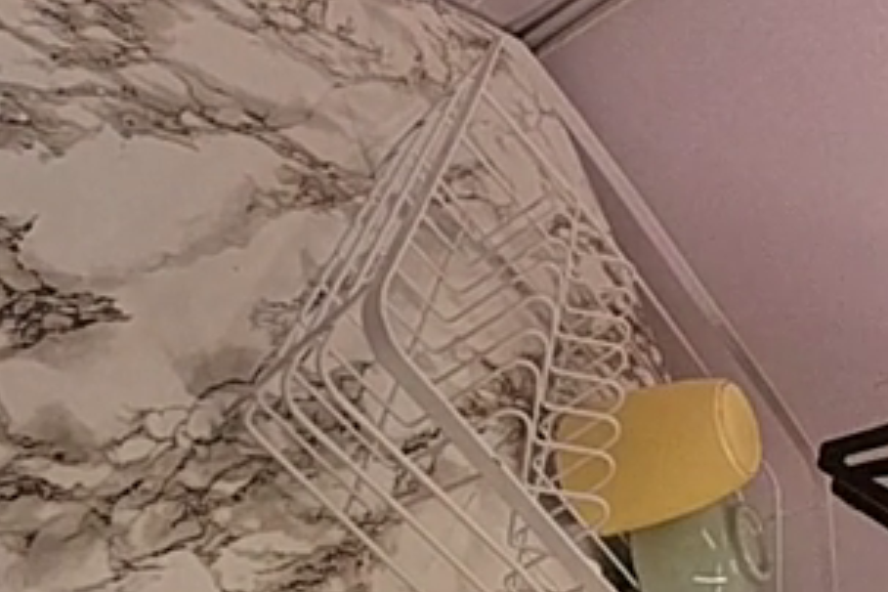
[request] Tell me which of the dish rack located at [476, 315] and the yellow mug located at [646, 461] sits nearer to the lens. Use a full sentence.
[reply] Of the two, the dish rack located at [476, 315] and the yellow mug located at [646, 461], the one nearest the camera is the yellow mug.
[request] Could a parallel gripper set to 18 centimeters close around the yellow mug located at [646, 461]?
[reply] Yes
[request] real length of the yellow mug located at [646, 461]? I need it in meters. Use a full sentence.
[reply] Measured end to end, the yellow mug located at [646, 461] is approximately 0.120 meters.
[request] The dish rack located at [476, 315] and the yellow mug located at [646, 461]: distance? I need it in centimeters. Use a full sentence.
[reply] As the crow flies, the dish rack located at [476, 315] to the yellow mug located at [646, 461] is 14.8 centimeters.
